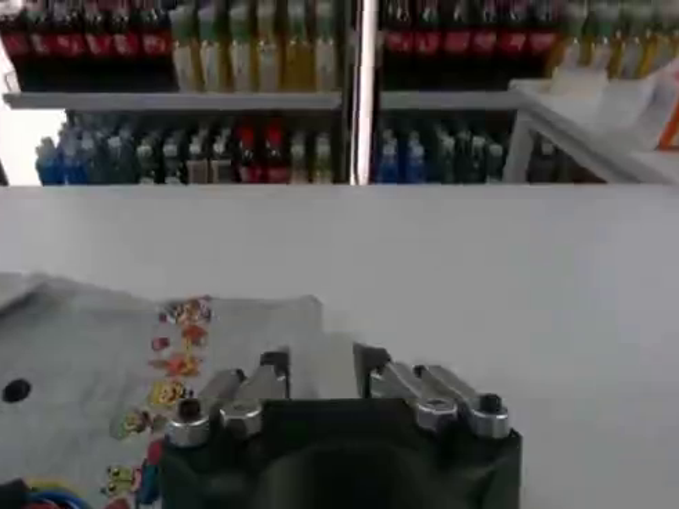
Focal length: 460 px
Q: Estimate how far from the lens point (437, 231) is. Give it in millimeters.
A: 443 mm
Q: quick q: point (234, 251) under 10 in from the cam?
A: No
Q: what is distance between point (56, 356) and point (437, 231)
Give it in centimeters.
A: 33.1 cm
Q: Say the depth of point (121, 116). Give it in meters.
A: 1.403 m
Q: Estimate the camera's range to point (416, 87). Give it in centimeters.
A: 121.8 cm
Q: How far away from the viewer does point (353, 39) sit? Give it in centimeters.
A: 102.5 cm
